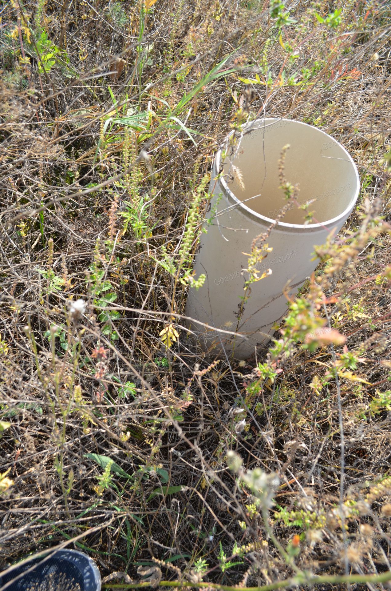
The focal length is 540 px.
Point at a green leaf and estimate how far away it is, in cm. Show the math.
Position in the image: (105, 463)
Edge pixels: (85, 453), (132, 477)
Size in pixels = √((132 − 85)² + (477 − 453)²) = 53 px
Real size ≈ 7.2 cm
Depth = focal length × real size ÷ size in pixels = 540 × 7.2 ÷ 53 = 73.4 cm
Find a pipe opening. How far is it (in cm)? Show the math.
Position in the image: (300, 170)
Edge pixels: (227, 159), (358, 190)
Size in pixels = √((358 − 227)² + (190 − 159)²) = 135 px
Real size ≈ 21.5 cm
Depth = focal length × real size ÷ size in pixels = 540 × 21.5 ÷ 135 = 86.0 cm
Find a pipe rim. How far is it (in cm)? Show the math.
Position in the image: (286, 224)
Edge pixels: (220, 149), (349, 215)
Size in pixels = √((349 − 220)² + (215 − 149)²) = 145 px
Real size ≈ 18.8 cm
Depth = focal length × real size ÷ size in pixels = 540 × 18.8 ÷ 145 = 70.0 cm
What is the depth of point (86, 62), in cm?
109.4
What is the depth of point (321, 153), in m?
0.83
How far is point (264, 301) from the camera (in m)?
0.81
